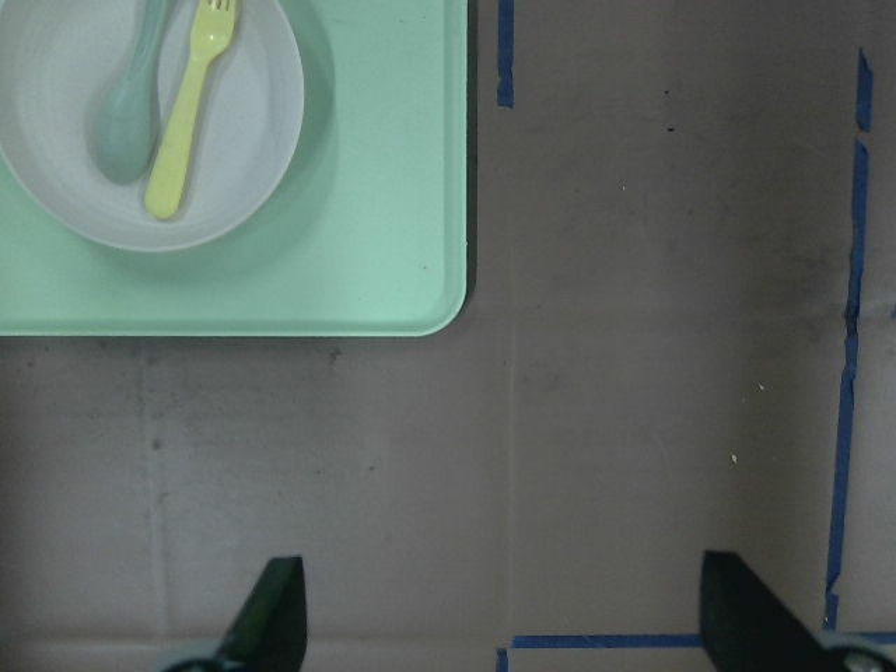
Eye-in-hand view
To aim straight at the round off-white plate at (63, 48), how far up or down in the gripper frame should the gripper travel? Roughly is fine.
Shift 216 mm up to line up.

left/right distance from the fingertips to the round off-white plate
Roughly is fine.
Best guess: 262 mm to the left.

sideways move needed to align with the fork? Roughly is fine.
164 mm to the left to line up with the fork.

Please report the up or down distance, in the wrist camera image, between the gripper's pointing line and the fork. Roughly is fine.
224 mm up in the wrist view.

